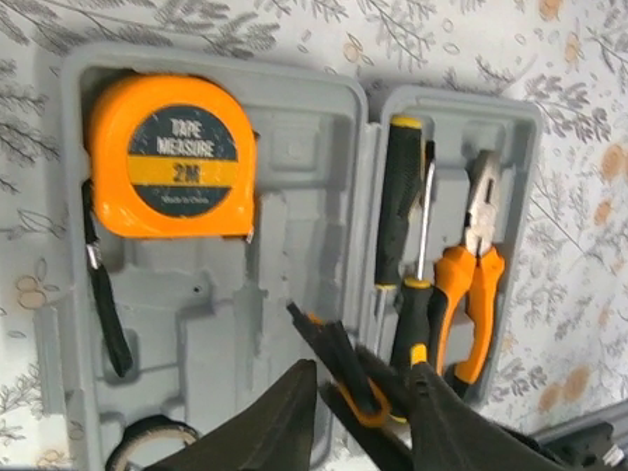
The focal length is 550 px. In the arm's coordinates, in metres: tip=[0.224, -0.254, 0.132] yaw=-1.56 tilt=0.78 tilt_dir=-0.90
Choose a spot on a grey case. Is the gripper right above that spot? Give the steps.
Grey case: at (300, 156)
Where the gripper would land: (206, 266)
Offset right in the picture ≈ 0.054 m
Offset up in the picture ≈ 0.036 m
Picture right, in the arm's axes = (cos(yaw), sin(yaw)) = (cos(-1.56), sin(-1.56)) = (0.011, -1.000)
Picture up, in the arm's axes = (-sin(yaw), cos(yaw)) = (1.000, 0.011)
Move = offset right · picture right + offset up · picture up = 0.054 · (0.011, -1.000) + 0.036 · (1.000, 0.011) = (0.037, -0.054) m
New position = tip + move = (0.224, -0.254) + (0.037, -0.054) = (0.261, -0.308) m
Distance to move = √(0.037² + (-0.054)²) = 0.065 m
Lined up (within 0.02 m)? 0.065 ≥ 0.02, so no
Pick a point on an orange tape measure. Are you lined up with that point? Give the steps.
Orange tape measure: at (171, 154)
Where the gripper would land: (206, 266)
Offset right in the picture ≈ -0.010 m
Offset up in the picture ≈ 0.047 m
Picture right, in the arm's axes = (cos(yaw), sin(yaw)) = (cos(-1.56), sin(-1.56)) = (0.011, -1.000)
Picture up, in the arm's axes = (-sin(yaw), cos(yaw)) = (1.000, 0.011)
Move = offset right · picture right + offset up · picture up = -0.010 · (0.011, -1.000) + 0.047 · (1.000, 0.011) = (0.047, 0.011) m
New position = tip + move = (0.224, -0.254) + (0.047, 0.011) = (0.271, -0.243) m
Distance to move = √(0.047² + 0.011²) = 0.048 m
Lined up (within 0.02 m)? 0.048 ≥ 0.02, so no
